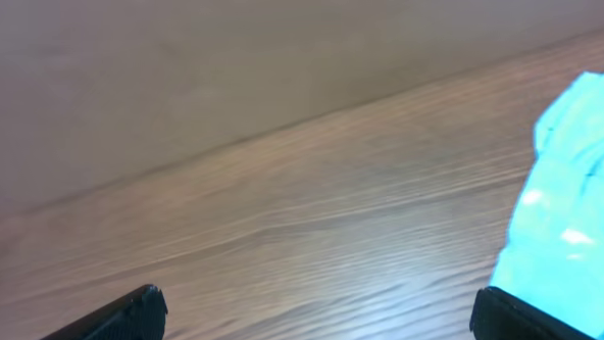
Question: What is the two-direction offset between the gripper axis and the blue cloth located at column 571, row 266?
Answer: The gripper should go 23.2cm right and 12.5cm down.

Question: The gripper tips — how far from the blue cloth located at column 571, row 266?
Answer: Looks like 31.5cm.

